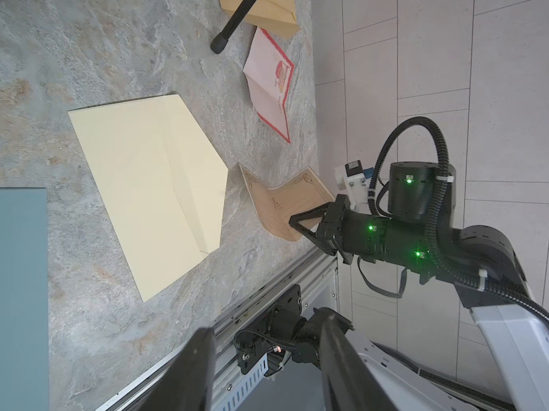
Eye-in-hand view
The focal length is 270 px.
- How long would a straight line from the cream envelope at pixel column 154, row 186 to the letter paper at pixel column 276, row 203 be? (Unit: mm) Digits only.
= 242
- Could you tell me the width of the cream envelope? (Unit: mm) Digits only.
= 169
